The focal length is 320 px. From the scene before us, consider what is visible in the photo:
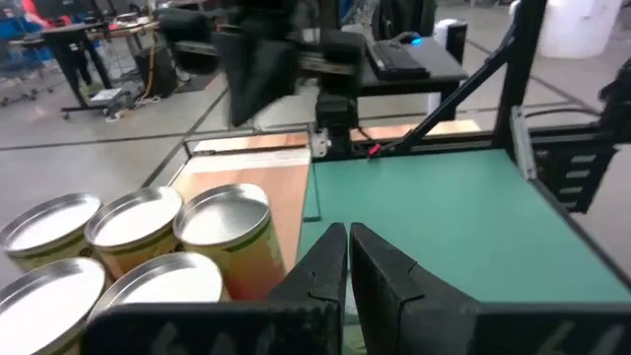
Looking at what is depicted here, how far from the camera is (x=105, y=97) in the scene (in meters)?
3.708

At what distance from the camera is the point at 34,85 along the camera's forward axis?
4.473 m

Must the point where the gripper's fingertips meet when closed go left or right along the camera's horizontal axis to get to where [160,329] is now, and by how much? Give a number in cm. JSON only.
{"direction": "left", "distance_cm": 2.8}

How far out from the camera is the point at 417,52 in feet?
4.031

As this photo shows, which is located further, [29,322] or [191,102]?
[191,102]

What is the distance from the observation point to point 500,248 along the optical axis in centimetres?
48.2

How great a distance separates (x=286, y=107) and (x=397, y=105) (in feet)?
3.619

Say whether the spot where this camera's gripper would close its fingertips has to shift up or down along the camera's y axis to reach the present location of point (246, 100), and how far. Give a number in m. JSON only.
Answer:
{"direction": "up", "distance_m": 0.085}

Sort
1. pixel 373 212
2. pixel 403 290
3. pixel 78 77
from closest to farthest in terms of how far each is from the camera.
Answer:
pixel 403 290
pixel 373 212
pixel 78 77

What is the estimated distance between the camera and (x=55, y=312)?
0.163 meters

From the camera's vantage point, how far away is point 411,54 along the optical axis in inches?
47.91

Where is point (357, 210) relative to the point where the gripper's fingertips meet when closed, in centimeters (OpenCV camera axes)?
(6.2, 3.6, 48.1)

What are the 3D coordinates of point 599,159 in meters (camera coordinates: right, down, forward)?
(0.623, -0.047, 0.699)

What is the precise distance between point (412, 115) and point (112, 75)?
12.750 ft

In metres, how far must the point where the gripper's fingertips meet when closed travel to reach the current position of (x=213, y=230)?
0.129

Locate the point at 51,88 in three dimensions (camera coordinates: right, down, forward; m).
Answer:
(-3.815, -1.319, 4.519)

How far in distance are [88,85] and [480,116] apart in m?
4.447

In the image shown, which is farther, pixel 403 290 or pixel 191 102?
pixel 191 102

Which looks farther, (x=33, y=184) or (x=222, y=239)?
(x=33, y=184)

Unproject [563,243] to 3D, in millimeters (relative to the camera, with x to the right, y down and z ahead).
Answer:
(369, 94, 476)

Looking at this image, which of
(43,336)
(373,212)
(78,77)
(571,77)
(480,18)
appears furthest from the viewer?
(480,18)

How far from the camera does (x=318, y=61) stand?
28.0 cm

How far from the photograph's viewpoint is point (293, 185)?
0.419 metres

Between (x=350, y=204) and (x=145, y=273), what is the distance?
0.452 metres

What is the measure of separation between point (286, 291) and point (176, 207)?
0.657 ft

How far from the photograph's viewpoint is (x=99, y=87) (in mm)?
3979

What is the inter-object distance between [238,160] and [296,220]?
18.2 centimetres
